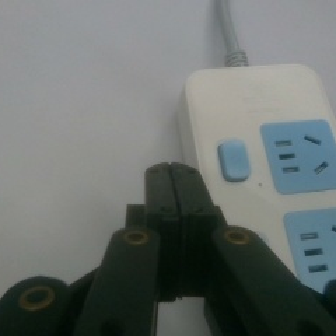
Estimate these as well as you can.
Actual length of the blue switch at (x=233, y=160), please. It comes to about 1.9 centimetres.
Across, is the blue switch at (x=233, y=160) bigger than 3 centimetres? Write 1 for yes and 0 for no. 0
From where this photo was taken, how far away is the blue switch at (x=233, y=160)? Its depth is about 13.5 centimetres.
